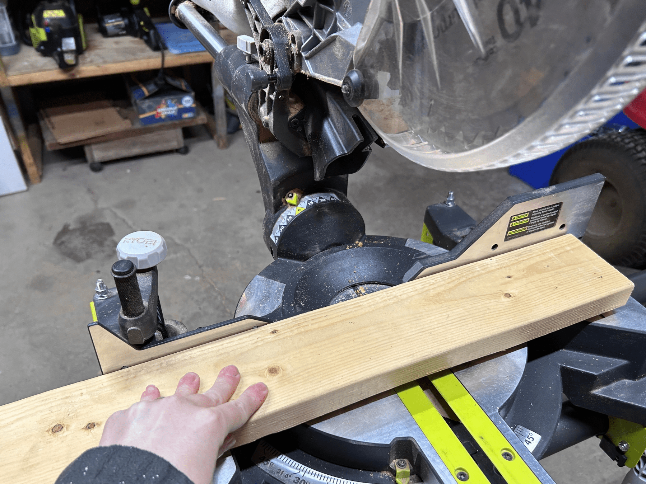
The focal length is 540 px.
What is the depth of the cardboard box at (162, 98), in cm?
285.0
